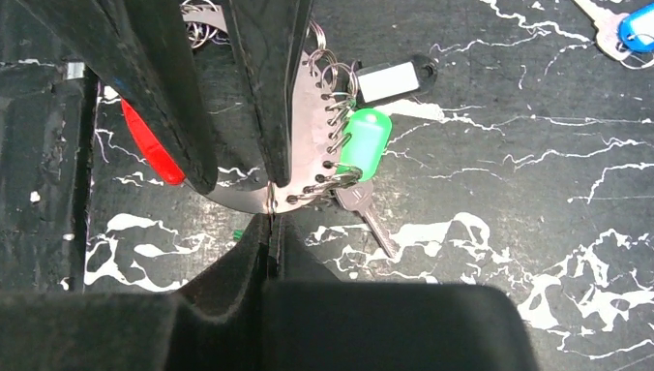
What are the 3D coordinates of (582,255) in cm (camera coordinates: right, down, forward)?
(13.2, 3.6, 22.8)

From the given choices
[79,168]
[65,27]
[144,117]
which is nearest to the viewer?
[65,27]

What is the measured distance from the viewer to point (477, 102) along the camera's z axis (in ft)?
0.752

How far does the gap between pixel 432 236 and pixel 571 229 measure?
0.072 m

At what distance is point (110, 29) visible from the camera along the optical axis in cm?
8.0

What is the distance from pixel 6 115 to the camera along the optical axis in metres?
0.221

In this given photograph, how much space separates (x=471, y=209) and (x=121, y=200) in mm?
188

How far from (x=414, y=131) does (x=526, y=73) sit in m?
0.068

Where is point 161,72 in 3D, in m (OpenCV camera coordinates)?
(-0.038, -0.026, 0.092)

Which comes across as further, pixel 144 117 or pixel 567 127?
pixel 567 127

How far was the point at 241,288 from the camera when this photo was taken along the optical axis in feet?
0.258

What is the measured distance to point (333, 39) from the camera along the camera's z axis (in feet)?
0.749

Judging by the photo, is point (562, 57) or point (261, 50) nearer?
point (261, 50)

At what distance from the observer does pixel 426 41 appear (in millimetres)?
230

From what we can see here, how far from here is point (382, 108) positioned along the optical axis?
0.227 m

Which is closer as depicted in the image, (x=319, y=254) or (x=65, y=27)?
(x=65, y=27)

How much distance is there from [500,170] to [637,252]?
81 millimetres

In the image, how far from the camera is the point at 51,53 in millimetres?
224

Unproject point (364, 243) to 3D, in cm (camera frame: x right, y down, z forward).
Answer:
(1.9, 3.0, 22.4)

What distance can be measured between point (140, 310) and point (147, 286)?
8.22 inches

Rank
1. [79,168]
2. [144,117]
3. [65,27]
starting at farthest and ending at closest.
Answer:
[79,168]
[144,117]
[65,27]

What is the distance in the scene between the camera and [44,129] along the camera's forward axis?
22.2 cm

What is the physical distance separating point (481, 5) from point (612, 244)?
0.144 m
